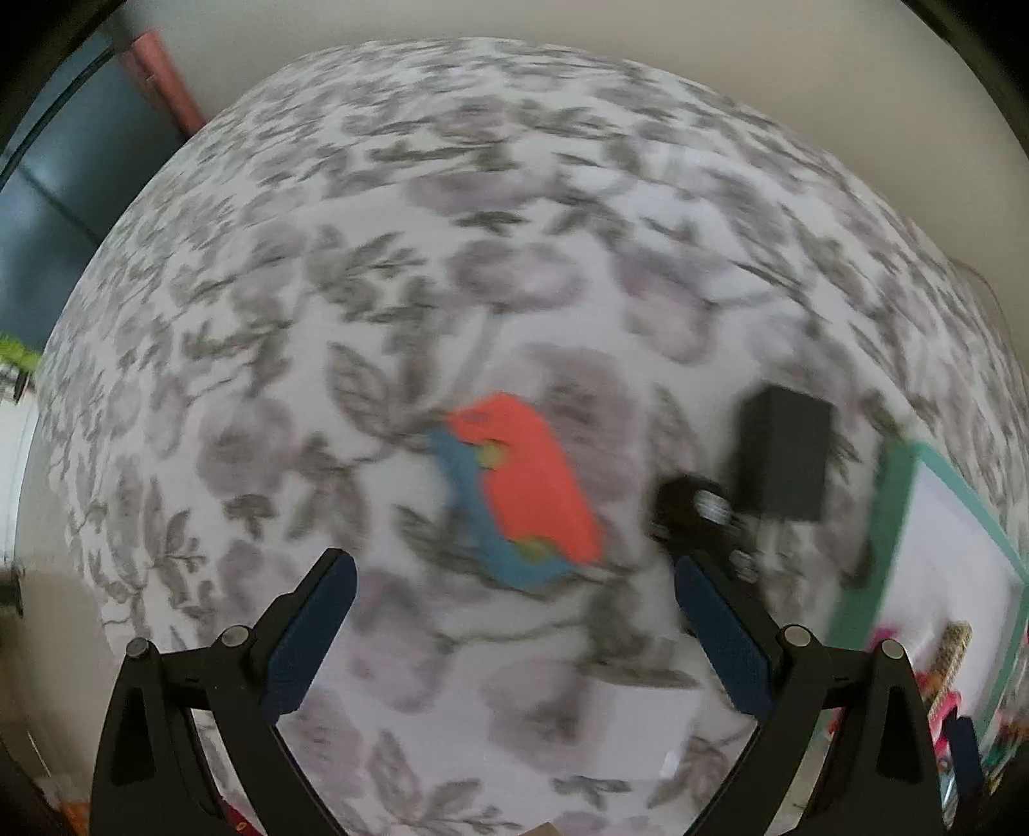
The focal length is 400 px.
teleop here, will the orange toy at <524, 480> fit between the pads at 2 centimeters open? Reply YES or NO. NO
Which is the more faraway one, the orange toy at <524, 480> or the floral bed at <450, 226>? floral bed
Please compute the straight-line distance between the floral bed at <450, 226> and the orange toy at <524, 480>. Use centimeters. 14.8
